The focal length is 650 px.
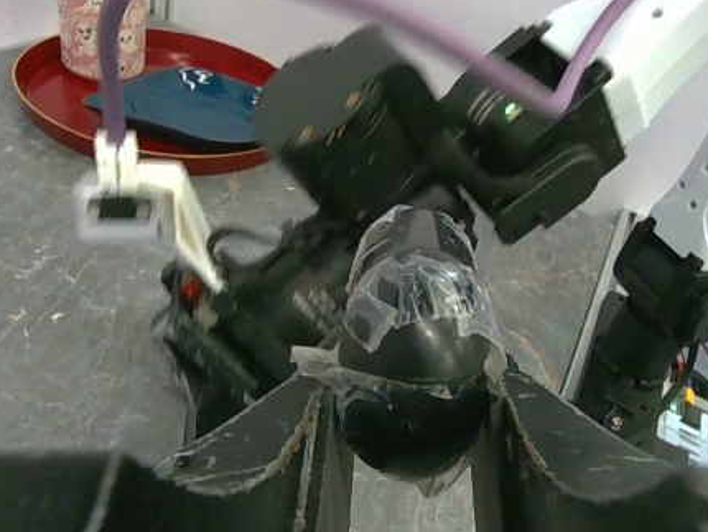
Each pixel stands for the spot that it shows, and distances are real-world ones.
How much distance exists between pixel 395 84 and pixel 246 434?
186mm

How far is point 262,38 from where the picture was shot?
0.924 m

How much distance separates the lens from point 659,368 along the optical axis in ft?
1.694

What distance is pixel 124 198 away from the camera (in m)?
0.274

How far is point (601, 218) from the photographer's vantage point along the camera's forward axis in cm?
78.9

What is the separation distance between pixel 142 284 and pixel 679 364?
0.474 meters

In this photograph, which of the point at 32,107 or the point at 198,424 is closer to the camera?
the point at 198,424

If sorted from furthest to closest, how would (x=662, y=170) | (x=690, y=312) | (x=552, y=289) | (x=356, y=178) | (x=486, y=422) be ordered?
(x=662, y=170) → (x=552, y=289) → (x=690, y=312) → (x=356, y=178) → (x=486, y=422)

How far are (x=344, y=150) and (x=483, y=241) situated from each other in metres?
0.448

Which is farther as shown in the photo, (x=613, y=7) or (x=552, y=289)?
(x=552, y=289)

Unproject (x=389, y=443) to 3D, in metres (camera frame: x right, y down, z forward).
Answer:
(0.005, 0.026, 0.094)

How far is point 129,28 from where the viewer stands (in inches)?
28.33

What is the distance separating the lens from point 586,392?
20.37 inches

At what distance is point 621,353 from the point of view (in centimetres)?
52.4

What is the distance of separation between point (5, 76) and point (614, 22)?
0.661 m

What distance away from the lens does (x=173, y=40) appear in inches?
32.89

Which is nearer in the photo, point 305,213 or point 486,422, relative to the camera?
point 486,422

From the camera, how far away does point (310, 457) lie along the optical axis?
82 mm

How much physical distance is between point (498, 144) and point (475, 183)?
0.021m

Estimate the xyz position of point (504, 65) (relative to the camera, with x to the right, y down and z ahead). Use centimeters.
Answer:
(7.2, -9.5, 29.9)

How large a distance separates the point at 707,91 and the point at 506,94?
0.527m

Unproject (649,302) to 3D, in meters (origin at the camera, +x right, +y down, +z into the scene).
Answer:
(0.230, 0.028, 0.480)

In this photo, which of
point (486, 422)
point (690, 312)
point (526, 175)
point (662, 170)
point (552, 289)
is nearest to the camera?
point (486, 422)
